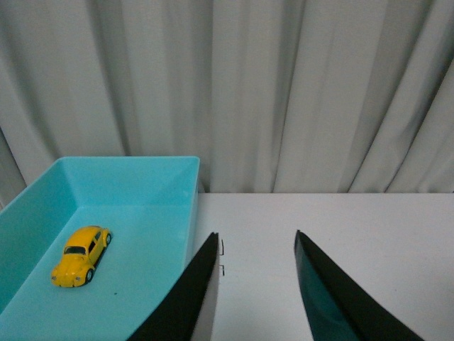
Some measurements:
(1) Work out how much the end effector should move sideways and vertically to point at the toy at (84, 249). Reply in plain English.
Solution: Lining the jaws up with the toy at (84, 249) requires a translation of 8.0 inches to the left and 8.3 inches down.
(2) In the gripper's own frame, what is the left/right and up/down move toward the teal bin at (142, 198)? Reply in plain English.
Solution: The in-plane displacement from the gripper axis to the teal bin at (142, 198) amounts to 6.3 inches to the left and 8.9 inches down.
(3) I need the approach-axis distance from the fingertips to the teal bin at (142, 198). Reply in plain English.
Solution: For the fingertips to be even with the teal bin at (142, 198), the arm must advance 13.7 inches.
